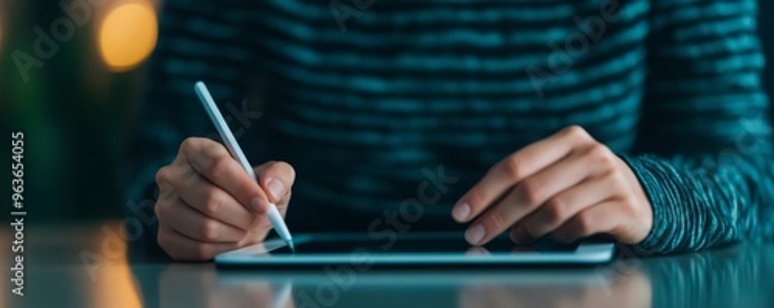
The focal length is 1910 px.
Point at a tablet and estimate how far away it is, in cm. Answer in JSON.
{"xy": [410, 251], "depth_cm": 119.6}
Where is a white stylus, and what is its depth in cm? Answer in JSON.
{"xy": [239, 157], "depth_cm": 125.6}
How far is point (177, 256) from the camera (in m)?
1.313
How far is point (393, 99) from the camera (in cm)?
163.3
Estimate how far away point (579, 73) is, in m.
1.634
